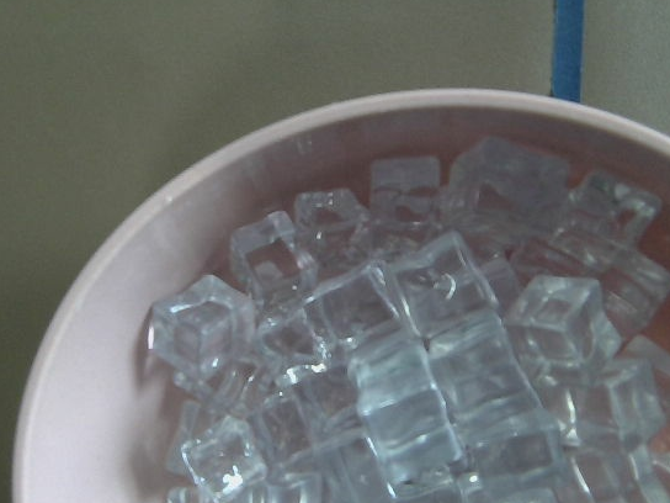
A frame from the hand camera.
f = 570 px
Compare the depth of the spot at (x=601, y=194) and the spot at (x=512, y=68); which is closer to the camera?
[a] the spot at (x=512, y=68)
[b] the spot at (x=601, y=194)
[b]
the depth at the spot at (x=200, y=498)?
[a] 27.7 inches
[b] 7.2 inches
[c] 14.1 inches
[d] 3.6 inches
[b]
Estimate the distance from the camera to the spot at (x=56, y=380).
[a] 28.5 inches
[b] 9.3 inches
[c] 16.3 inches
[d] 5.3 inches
[d]
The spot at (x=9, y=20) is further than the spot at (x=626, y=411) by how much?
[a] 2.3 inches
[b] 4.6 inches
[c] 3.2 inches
[a]
